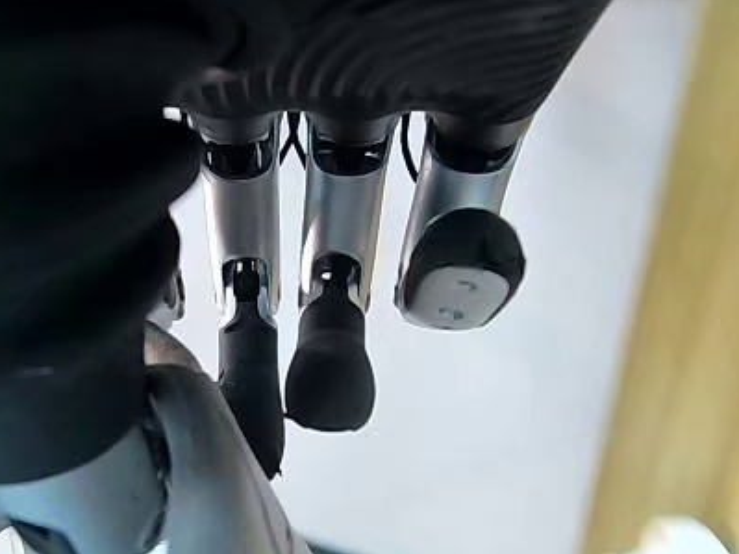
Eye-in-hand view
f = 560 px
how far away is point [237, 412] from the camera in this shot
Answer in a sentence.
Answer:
It's about 122 millimetres away.
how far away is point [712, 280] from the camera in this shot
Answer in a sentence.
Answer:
It's about 370 millimetres away.
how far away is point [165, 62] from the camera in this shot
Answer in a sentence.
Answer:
It's about 49 millimetres away.
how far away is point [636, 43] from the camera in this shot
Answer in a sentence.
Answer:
It's about 394 millimetres away.
